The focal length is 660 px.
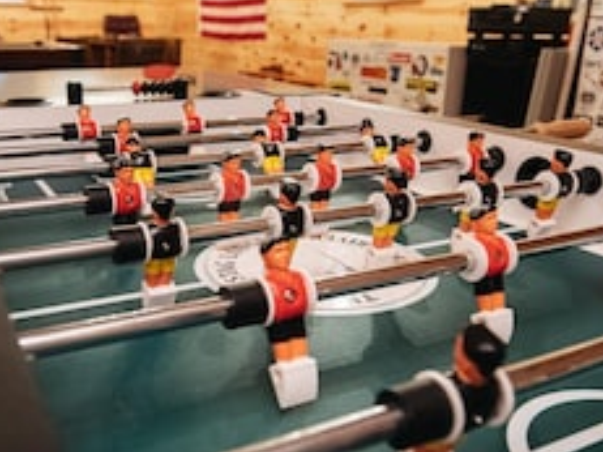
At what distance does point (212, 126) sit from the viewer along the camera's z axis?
207cm

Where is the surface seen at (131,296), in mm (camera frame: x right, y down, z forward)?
(-271, 114, 1018)

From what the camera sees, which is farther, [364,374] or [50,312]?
[50,312]

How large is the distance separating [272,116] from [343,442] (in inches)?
60.0

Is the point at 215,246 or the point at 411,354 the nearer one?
the point at 411,354

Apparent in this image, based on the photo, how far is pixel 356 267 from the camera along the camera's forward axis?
125 cm

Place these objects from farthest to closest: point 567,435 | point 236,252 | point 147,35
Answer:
point 147,35 > point 236,252 > point 567,435

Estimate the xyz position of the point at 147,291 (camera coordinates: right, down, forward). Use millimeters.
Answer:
(-232, 100, 960)

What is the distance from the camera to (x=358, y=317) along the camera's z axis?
96 cm

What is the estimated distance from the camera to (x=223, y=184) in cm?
122

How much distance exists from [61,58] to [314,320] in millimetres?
6017

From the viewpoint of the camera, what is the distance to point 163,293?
0.96m

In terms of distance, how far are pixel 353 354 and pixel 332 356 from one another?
0.09 ft

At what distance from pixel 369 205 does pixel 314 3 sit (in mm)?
5585

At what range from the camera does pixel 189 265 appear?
1.16 meters

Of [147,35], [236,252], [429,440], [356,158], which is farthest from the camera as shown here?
[147,35]

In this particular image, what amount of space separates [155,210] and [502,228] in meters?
0.86

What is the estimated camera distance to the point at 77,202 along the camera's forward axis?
113cm

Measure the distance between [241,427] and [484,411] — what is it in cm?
26

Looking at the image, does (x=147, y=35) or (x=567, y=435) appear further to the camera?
(x=147, y=35)

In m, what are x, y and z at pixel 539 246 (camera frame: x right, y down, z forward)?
(0.34, 0.03, 0.98)

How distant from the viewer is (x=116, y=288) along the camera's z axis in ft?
3.44

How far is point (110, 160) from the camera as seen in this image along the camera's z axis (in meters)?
1.43
